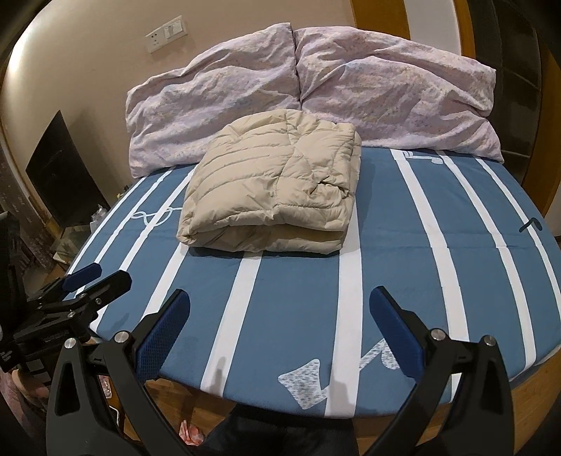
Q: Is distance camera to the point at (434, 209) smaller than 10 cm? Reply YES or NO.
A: NO
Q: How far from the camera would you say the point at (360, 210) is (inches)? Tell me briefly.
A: The point at (360, 210) is at a depth of 12.6 in.
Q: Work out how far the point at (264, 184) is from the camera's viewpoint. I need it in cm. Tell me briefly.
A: In camera coordinates, the point at (264, 184) has a depth of 26.6 cm.
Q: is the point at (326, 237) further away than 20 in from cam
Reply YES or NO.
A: NO
